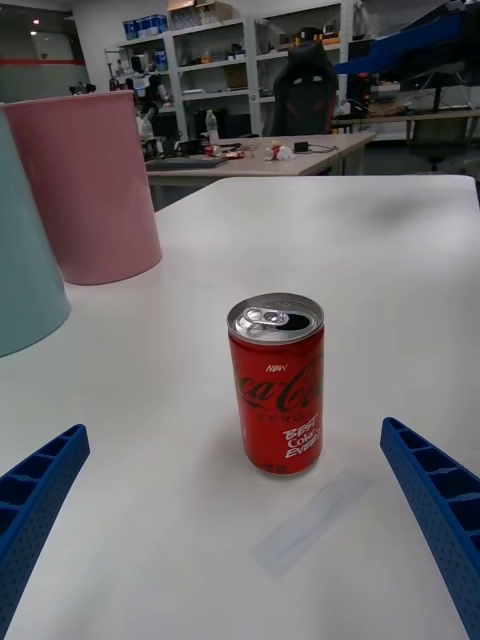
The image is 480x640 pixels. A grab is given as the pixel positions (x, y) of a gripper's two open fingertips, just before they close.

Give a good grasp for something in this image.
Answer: [[214, 363], [342, 357]]

